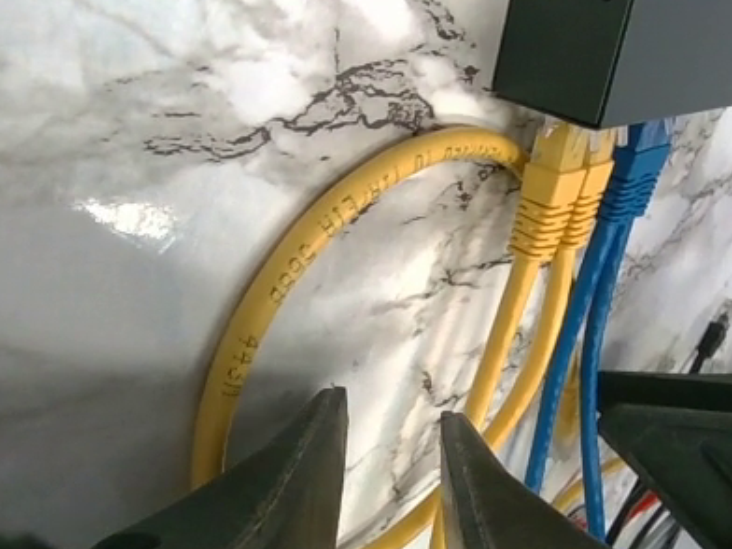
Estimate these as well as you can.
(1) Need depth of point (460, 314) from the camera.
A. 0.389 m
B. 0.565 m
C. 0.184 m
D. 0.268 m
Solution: C
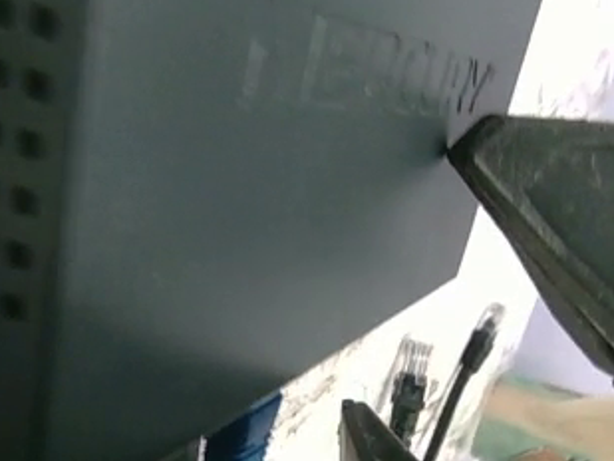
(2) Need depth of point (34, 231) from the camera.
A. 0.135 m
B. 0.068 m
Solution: B
